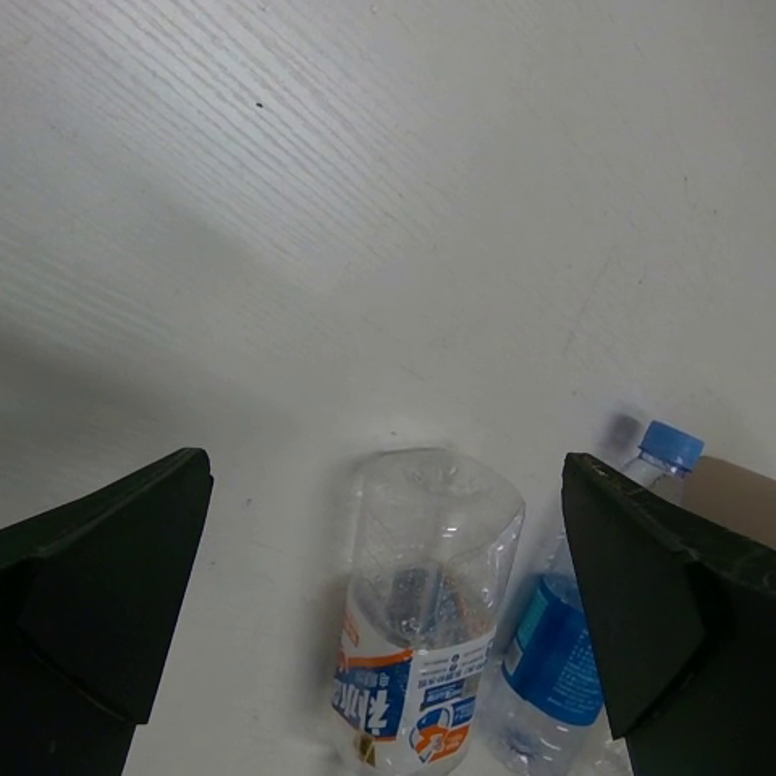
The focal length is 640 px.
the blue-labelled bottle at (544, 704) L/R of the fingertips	right
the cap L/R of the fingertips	right
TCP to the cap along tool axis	12.7 cm
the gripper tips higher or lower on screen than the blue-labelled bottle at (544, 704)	higher
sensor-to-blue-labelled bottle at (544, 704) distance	36.4 cm
